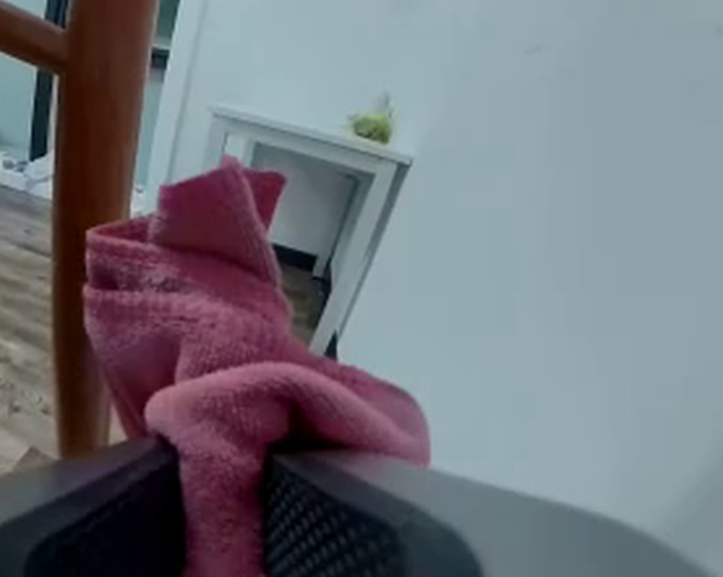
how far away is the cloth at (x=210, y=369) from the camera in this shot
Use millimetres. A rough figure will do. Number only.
92
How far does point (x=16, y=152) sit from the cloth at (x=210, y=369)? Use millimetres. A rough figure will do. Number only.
3459
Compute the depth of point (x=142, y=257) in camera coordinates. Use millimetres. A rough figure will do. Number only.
89
